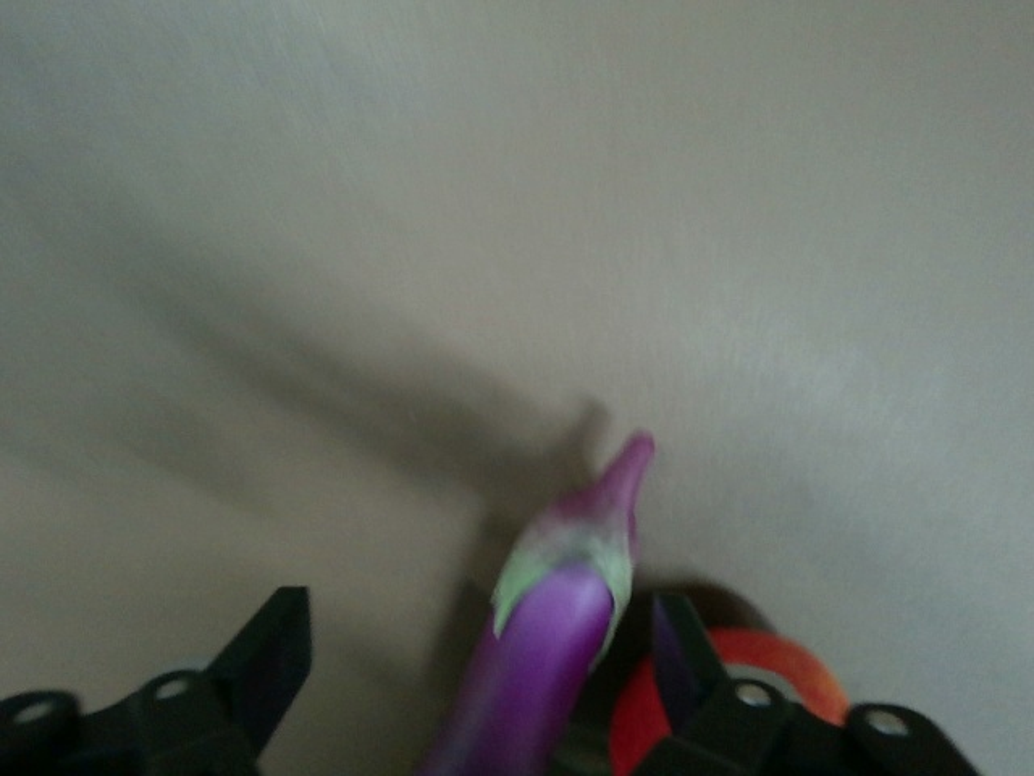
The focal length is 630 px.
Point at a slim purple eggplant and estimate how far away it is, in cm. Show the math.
Position in the image: (566, 581)
Endpoints: (496, 589), (609, 637)
Apparent size = √((609 - 496)² + (637 - 589)²) = 123 px
Physical size ≈ 3.4 cm
Depth = focal length × physical size / apparent size = 630 × 3.4 / 123 = 17.4 cm
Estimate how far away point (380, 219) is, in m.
0.184
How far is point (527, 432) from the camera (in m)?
0.201
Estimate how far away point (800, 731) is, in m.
0.103
